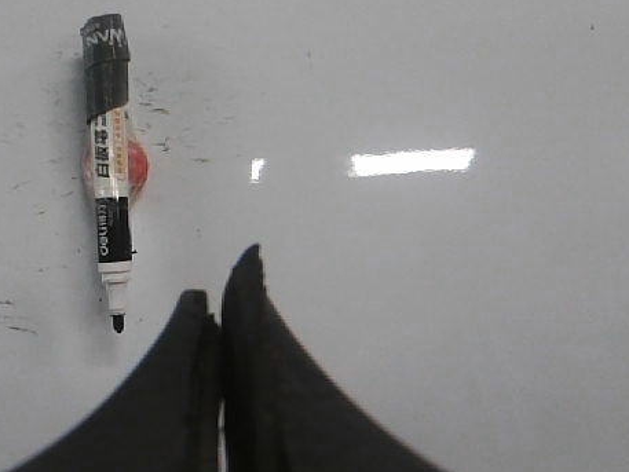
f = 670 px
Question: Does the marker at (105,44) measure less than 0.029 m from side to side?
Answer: yes

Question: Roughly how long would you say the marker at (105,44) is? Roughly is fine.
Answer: close to 0.14 m

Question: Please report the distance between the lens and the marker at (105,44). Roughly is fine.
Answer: Estimated at 0.29 m.

